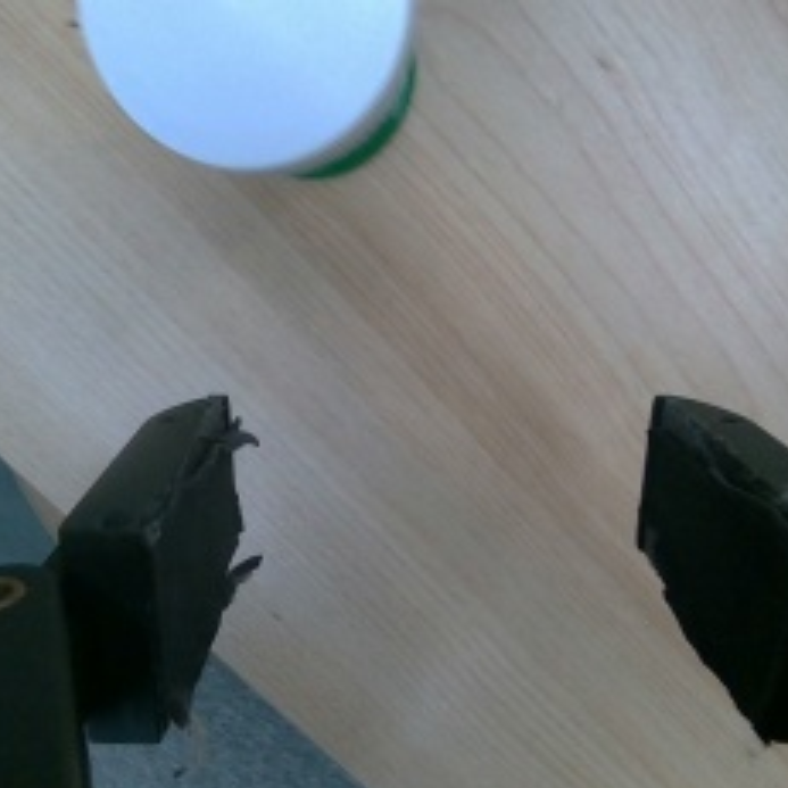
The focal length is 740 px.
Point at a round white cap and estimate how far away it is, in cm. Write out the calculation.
Pixel: (257, 80)
Edge pixels: (107, 86), (400, 86)
Size in the image = 400 - 107 = 293 px
Real size ≈ 3.5 cm
Distance = focal length * real size / size in the image = 740 * 3.5 / 293 = 8.8 cm
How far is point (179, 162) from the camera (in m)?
0.144
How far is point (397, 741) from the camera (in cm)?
17.7
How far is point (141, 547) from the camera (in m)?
0.067
